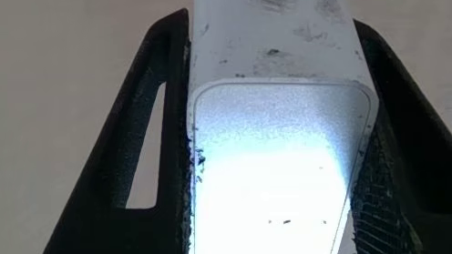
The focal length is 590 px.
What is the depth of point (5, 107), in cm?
22.3
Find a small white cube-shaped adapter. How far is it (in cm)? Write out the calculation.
Pixel: (278, 106)
Edges: (188, 114), (376, 114)
Apparent size = 376 - 188 = 188 px
Physical size ~ 3.1 cm
Depth = focal length * physical size / apparent size = 590 * 3.1 / 188 = 9.7 cm
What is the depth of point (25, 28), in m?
0.213
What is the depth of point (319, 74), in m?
0.095
